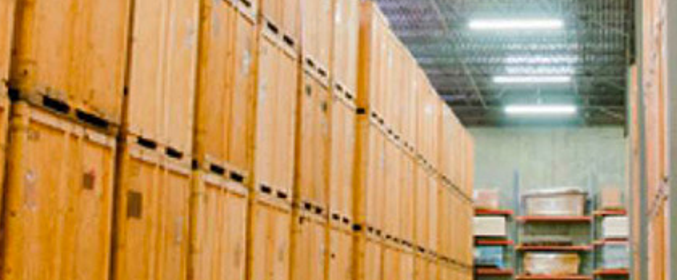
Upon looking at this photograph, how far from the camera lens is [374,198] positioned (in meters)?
18.0

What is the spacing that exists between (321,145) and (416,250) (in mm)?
7820

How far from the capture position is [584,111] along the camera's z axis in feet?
124

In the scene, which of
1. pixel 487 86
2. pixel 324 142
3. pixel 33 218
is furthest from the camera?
pixel 487 86

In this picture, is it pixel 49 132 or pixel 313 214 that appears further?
pixel 313 214

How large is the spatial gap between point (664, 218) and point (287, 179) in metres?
4.26

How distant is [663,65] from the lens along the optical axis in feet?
37.6

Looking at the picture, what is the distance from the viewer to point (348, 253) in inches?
640

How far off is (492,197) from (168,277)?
26494 millimetres

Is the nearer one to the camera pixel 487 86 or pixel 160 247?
pixel 160 247

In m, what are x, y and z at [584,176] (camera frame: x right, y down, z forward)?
(8.15, 1.20, 37.80)

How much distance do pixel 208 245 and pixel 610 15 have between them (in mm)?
18934

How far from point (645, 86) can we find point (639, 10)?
398 cm

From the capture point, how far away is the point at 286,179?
13172 mm

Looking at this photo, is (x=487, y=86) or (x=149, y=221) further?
(x=487, y=86)

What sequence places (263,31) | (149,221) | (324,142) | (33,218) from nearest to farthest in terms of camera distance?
(33,218) < (149,221) < (263,31) < (324,142)

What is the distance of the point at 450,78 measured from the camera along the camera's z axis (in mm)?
34992

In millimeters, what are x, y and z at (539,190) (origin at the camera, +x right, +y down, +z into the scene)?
(6377, 1613, 36227)

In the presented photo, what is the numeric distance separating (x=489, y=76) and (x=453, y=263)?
8.71 meters

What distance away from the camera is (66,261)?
8267 millimetres

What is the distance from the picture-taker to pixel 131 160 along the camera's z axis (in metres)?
9.22

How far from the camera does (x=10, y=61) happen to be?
7.75 metres

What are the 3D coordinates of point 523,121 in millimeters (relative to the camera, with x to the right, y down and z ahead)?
(6238, -626, 38546)
